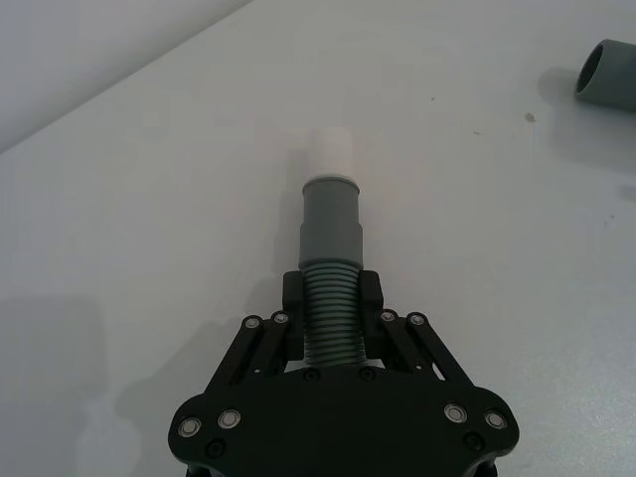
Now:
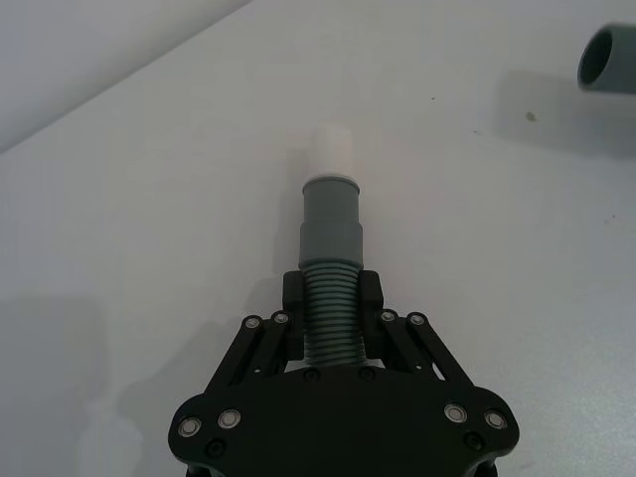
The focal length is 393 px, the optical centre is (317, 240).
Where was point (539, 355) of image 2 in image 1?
[538, 355]
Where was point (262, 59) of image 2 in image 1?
[262, 59]
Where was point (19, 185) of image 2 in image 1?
[17, 184]
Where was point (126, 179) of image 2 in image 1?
[125, 179]
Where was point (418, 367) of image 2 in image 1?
on the gripper
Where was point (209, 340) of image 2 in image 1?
[208, 340]
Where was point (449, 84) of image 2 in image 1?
[448, 85]
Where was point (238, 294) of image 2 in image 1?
[237, 294]
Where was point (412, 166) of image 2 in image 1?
[412, 166]
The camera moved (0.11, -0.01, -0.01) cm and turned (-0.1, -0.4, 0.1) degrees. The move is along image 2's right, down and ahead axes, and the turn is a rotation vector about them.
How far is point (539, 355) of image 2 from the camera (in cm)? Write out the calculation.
In image 1: (538, 355)
Lens distortion: small
Corrected for the turn = (538, 355) rotated by (0.1, 0.4, -0.1) degrees = (542, 354)
Disparity in x = 542 - 539 = 3 px, too small to triangulate
Depth by eye ≈ 16.9 cm
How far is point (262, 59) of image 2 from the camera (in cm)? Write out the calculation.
In image 1: (262, 59)
Lens distortion: small
Corrected for the turn = (262, 59) rotated by (0.1, 0.4, -0.1) degrees = (264, 58)
Disparity in x = 264 - 262 = 2 px, too small to triangulate
Depth by eye ≈ 24.7 cm
